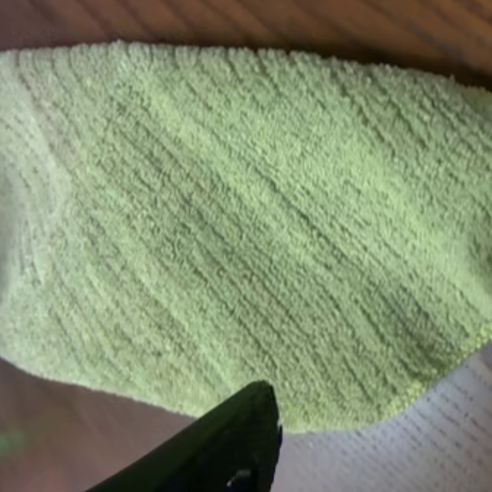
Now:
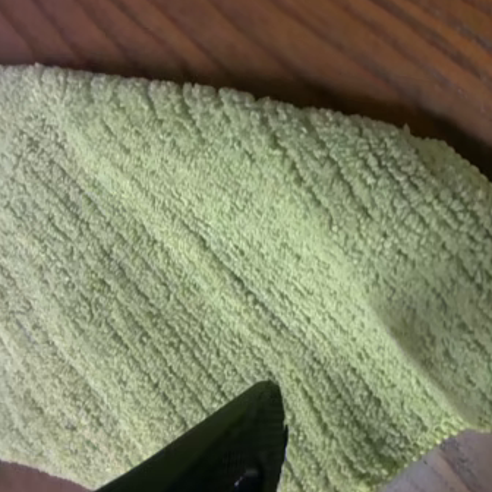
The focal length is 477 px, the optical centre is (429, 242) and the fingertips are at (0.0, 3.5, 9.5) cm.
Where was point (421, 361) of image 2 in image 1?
[467, 268]
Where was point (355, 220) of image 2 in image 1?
[414, 150]
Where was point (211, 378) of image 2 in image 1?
[280, 304]
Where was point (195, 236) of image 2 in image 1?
[266, 180]
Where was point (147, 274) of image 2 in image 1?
[222, 217]
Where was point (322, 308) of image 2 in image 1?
[379, 236]
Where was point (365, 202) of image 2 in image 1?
[422, 135]
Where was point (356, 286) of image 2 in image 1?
[412, 209]
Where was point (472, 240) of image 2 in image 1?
out of view
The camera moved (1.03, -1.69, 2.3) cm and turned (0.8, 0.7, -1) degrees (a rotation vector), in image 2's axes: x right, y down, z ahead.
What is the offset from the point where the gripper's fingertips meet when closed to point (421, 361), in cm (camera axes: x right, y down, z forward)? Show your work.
Match in image 1: (467, 268)
Lens distortion: small
Without the rotation = (467, 268) rotated by (-0.8, -0.7, 1) degrees = (461, 275)
Parallax in y = 275 − 361 = -86 px
Pixels from centre = 275 − 242 = 33 px
Depth = (focal length × move down − pixels from centre × move ahead) / parallax = (477 × (-1.69) − 33 × 2.3) / (-86) = (-806.13 − 75.9) / (-86) = -882.03 / (-86) = 10.3 cm
Right of the camera = (x − centre x) × depth / focal length = (421 − 429) × 10.3 / 477 = -0.2 cm
Down from the camera = (y − centre y) × depth / focal length = (361 − 242) × 10.3 / 477 = 2.6 cm
Offset = (right, down, depth) − fingertips = (-0.2, 2.6, 10.3) − (0.0, 3.5, 9.5) = (-0.2, -0.9, 0.8) cm
Is that point where the fingertips would close? maybe
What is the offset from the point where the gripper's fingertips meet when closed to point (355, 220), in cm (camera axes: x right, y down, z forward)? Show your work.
Match in image 1: (414, 150)
Lens distortion: small
Without the rotation = (414, 150) rotated by (-0.8, -0.7, 1) degrees = (410, 157)
Parallax in y = 157 − 220 = -63 px
Pixels from centre = 157 − 242 = -85 px
Depth = (focal length × move down − pixels from centre × move ahead) / parallax = (477 × (-1.69) − (-85) × 2.3) / (-63) = (-806.13 − (-195.5)) / (-63) = -610.63 / (-63) = 9.7 cm
Right of the camera = (x − centre x) × depth / focal length = (355 − 429) × 9.7 / 477 = -1.5 cm
Down from the camera = (y − centre y) × depth / focal length = (220 − 242) × 9.7 / 477 = -0.4 cm
Offset = (right, down, depth) − fingertips = (-1.5, -0.4, 9.7) − (0.0, 3.5, 9.5) = (-1.5, -3.9, 0.2) cm
Is that point where the fingertips would close? no
